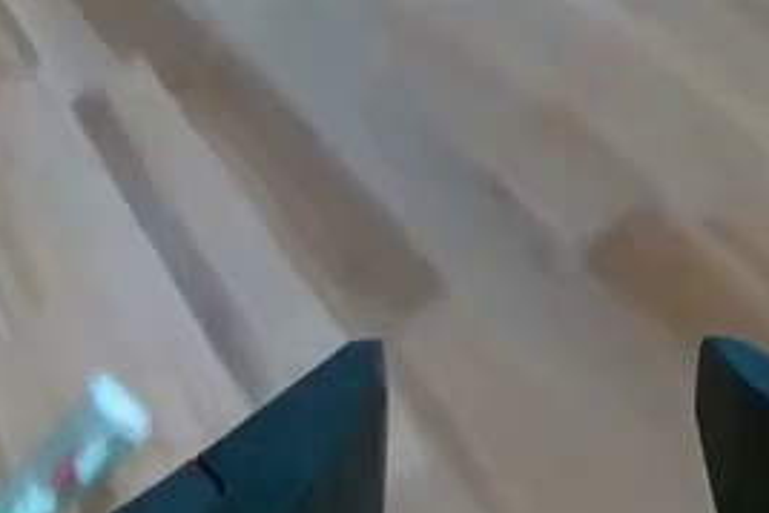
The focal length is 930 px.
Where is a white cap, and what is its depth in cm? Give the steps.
Pixel: (121, 411)
Edges: (88, 381), (149, 434)
Size in pixels = √((149 − 88)² + (434 − 381)²) = 81 px
Physical size ≈ 2.9 cm
Depth = focal length × physical size / size in pixels = 930 × 2.9 / 81 = 33.3 cm
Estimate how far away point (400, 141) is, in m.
0.408
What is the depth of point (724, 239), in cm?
34.7
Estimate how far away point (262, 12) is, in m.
0.480
